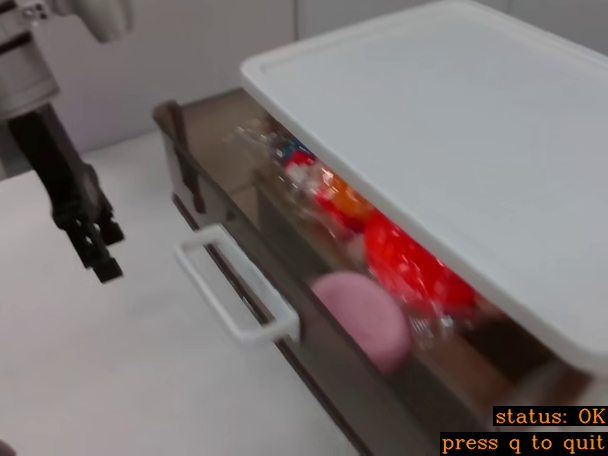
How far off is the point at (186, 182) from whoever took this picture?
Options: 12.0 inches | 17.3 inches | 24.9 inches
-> 17.3 inches
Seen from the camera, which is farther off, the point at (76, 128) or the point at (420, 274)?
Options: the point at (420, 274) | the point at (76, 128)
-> the point at (76, 128)
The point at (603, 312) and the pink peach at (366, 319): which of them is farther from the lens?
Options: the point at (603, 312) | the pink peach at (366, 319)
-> the pink peach at (366, 319)
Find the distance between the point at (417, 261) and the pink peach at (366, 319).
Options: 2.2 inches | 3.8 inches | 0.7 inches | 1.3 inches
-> 2.2 inches
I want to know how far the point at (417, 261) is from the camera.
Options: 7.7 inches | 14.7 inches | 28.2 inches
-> 14.7 inches
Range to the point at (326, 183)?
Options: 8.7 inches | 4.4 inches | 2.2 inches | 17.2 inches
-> 17.2 inches
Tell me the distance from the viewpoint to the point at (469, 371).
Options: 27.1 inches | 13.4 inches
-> 13.4 inches
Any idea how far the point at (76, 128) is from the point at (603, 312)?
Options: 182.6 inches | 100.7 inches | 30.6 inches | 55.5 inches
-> 30.6 inches
